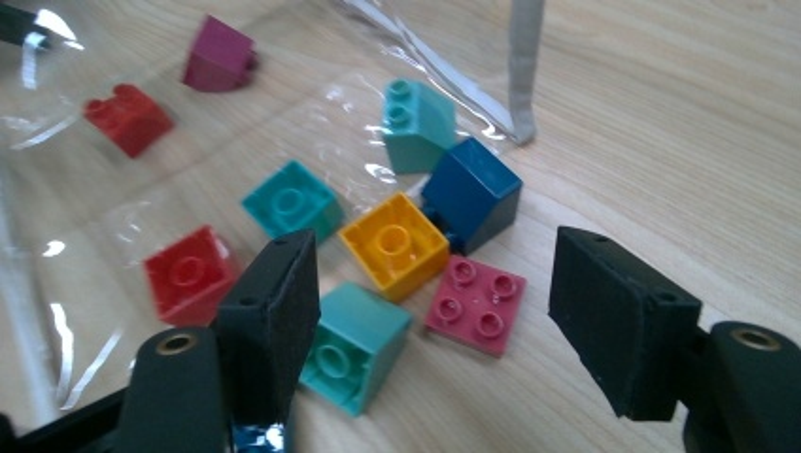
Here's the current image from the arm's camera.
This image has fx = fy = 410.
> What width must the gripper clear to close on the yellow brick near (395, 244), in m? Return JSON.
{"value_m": 0.031}
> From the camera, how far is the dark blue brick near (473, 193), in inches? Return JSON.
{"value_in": 6.3}
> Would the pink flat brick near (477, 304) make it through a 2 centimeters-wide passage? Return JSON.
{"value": false}
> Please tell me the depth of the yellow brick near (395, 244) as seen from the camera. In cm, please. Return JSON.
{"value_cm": 16.6}
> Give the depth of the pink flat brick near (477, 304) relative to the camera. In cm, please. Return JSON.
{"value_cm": 15.7}
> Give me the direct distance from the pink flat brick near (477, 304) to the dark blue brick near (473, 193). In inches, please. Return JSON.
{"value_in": 1.7}
